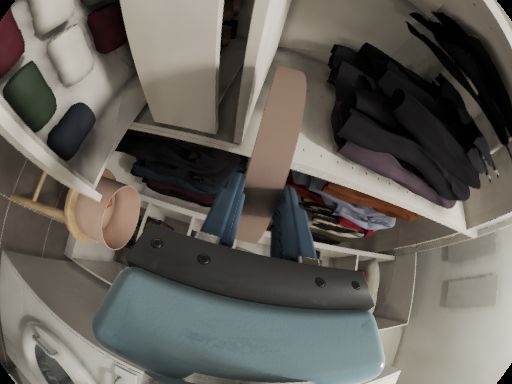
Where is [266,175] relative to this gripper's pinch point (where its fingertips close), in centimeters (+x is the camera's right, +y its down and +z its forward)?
(0.4, -1.4, -1.4)

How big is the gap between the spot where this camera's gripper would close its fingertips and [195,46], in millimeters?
230

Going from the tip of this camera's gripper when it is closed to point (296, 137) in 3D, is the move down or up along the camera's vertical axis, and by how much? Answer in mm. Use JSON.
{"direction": "up", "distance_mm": 43}

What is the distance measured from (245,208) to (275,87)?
10.5 cm

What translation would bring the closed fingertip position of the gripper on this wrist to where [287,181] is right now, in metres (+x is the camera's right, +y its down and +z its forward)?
(0.159, -0.056, 0.796)

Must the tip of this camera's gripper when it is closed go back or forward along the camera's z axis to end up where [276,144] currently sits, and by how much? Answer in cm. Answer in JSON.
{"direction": "back", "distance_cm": 2.0}

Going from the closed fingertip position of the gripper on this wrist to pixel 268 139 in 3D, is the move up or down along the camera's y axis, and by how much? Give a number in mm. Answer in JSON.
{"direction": "up", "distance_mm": 41}

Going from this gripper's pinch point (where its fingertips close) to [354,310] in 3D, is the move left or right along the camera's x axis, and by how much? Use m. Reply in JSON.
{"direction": "right", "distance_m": 0.033}

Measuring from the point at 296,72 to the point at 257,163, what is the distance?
109 mm

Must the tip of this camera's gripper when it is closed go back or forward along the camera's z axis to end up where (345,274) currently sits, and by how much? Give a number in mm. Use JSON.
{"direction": "back", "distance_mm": 87}

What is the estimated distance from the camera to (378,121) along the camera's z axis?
0.38m

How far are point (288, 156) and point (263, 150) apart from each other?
1.9 centimetres

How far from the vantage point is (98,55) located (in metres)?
0.24

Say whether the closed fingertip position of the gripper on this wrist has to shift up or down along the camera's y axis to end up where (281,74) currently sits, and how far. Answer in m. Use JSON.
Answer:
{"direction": "up", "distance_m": 0.110}

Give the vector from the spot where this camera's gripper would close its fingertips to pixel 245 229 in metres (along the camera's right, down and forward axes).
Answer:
(-0.014, 0.034, 0.021)

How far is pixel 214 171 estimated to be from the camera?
0.71 meters

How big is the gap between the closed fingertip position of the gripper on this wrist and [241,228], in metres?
0.04

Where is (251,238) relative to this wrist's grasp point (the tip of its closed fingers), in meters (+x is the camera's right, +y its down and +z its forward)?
(-0.009, 0.047, 0.037)

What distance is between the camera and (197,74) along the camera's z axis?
24.4 cm

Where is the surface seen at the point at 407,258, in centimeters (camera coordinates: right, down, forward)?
(121.5, 53.3, 107.0)
